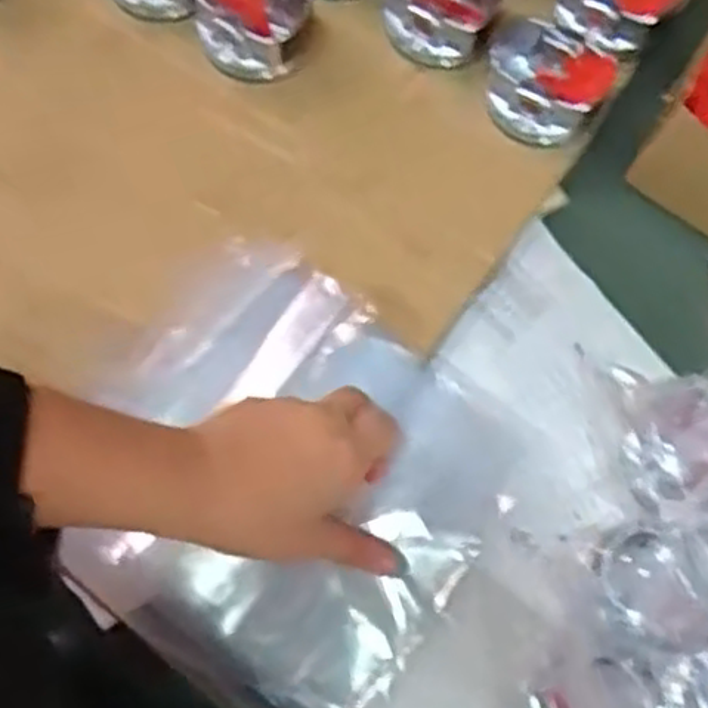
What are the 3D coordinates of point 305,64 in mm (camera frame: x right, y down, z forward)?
(-30, -179, 595)

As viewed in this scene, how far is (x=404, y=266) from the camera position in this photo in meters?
0.57

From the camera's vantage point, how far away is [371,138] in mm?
594

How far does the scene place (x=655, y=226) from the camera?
24.31 inches

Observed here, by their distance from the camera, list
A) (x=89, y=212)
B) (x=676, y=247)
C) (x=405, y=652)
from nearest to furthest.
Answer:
1. (x=405, y=652)
2. (x=89, y=212)
3. (x=676, y=247)

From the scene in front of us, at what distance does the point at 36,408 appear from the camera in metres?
0.40

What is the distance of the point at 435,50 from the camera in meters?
0.58

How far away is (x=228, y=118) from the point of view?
0.58 metres

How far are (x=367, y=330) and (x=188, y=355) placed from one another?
0.331 feet

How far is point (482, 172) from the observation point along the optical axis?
59.0 centimetres

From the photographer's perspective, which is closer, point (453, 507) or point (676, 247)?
point (453, 507)

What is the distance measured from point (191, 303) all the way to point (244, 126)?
118mm

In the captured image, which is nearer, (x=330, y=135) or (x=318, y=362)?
(x=318, y=362)

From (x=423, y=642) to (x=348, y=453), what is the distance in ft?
0.40

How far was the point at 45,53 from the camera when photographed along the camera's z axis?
0.59 meters

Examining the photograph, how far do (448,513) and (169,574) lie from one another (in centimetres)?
15.6

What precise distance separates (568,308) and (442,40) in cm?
17.8

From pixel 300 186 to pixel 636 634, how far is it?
32.0 cm

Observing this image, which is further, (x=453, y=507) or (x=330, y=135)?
(x=330, y=135)

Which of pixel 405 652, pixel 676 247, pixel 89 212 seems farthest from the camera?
pixel 676 247

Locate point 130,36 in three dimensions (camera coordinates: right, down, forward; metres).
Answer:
(-0.137, -0.195, 0.596)

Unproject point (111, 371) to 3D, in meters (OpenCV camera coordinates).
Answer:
(-0.135, 0.010, 0.535)

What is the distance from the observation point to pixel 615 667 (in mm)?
460
